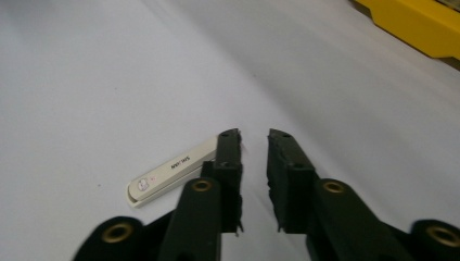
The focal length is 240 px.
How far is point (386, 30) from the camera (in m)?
0.175
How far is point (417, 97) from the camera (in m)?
0.150
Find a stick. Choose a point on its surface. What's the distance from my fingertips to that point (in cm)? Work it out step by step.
Where the fingertips would meet: pixel (248, 148), depth ≈ 11.2 cm
Stick: pixel (169, 170), depth ≈ 13.9 cm
Forward = object depth - fingertip depth = 13.9 - 11.2 = 2.7 cm
Right of the fingertips ≈ -4.4 cm
Down from the fingertips ≈ 1.5 cm
Distance = √(forward² + right² + down²) = √(2.7² + (-4.4)² + 1.5²) = 5.4 cm
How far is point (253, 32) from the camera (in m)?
0.187
